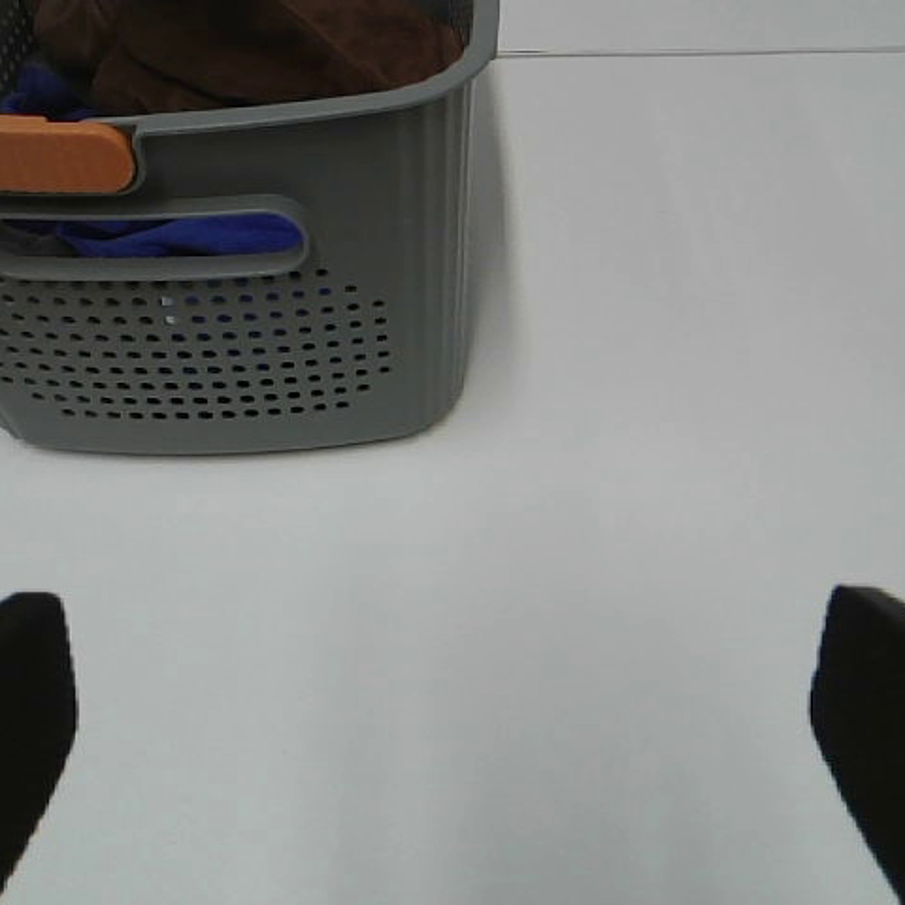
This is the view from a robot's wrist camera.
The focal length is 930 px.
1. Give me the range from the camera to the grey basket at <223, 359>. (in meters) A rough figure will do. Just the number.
0.39
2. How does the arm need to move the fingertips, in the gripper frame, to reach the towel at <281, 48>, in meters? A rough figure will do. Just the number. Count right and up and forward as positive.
(-0.08, 0.08, 0.41)
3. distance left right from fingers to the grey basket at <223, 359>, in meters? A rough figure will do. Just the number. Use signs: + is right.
-0.09
